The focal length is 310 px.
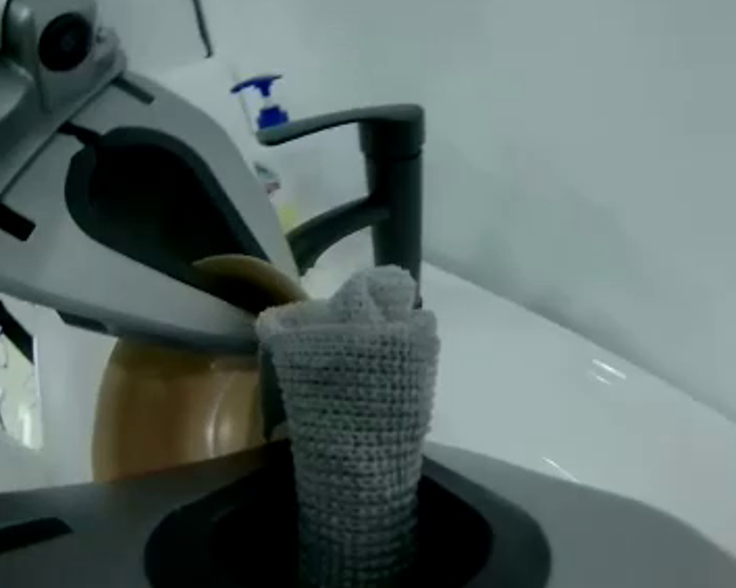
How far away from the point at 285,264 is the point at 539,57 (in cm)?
21.7

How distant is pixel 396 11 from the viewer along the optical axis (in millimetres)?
211

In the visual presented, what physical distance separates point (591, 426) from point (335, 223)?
0.24m

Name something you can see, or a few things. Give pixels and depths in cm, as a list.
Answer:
- grey cloth (352, 402): 7.2 cm

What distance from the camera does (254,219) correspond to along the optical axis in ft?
0.37

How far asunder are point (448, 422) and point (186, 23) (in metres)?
0.68

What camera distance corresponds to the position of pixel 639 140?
0.495ft

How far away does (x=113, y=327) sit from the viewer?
7.2 cm

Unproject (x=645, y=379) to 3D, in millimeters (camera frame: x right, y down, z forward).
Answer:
(228, 74, 207)

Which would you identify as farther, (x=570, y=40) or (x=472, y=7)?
(x=472, y=7)

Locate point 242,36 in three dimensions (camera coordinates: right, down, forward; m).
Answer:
(-0.187, -0.379, 0.359)

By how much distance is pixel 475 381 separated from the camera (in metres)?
0.25

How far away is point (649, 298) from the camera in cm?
19.7

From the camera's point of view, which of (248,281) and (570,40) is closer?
(248,281)

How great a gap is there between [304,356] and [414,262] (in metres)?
0.19

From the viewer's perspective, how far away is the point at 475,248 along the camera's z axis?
0.30m

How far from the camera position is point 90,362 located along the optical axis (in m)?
0.32

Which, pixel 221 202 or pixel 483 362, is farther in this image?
pixel 483 362
